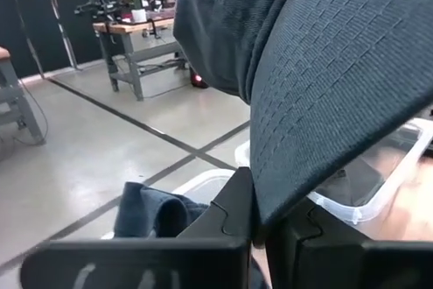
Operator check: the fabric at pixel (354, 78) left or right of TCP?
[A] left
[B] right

[B]

